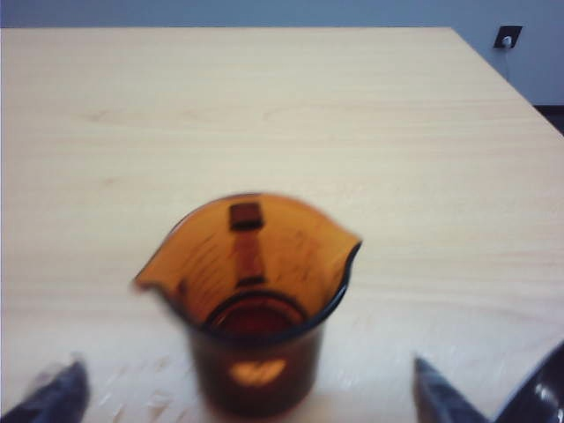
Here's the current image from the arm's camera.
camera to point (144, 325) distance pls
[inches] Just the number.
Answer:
6.8
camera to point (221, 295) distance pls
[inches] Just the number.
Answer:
6.4
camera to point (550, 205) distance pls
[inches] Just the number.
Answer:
9.3
